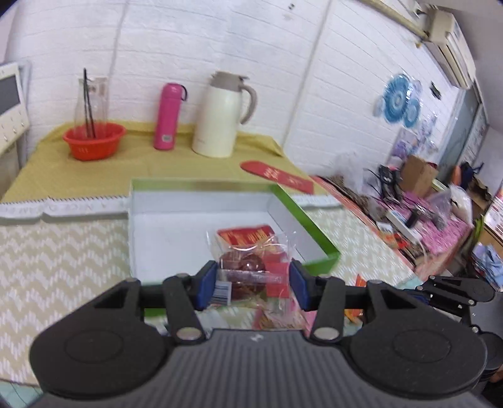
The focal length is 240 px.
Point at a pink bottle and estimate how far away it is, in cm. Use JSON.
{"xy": [168, 116], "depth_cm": 59.5}
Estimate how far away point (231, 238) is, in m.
0.381
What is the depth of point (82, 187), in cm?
37.9
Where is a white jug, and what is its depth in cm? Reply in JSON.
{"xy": [222, 115], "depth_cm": 63.0}
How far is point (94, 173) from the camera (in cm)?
43.3
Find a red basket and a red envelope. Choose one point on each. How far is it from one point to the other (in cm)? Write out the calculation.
Red basket: at (94, 140), depth ≈ 43.8 cm
Red envelope: at (278, 176), depth ≈ 69.1 cm
Offset in the image plane ≈ 45.2 cm
Depth offset = 69.1 - 43.8 = 25.3 cm
Total distance = √(offset in the image plane² + depth offset²) = √(45.2² + 25.3²) = 51.8 cm
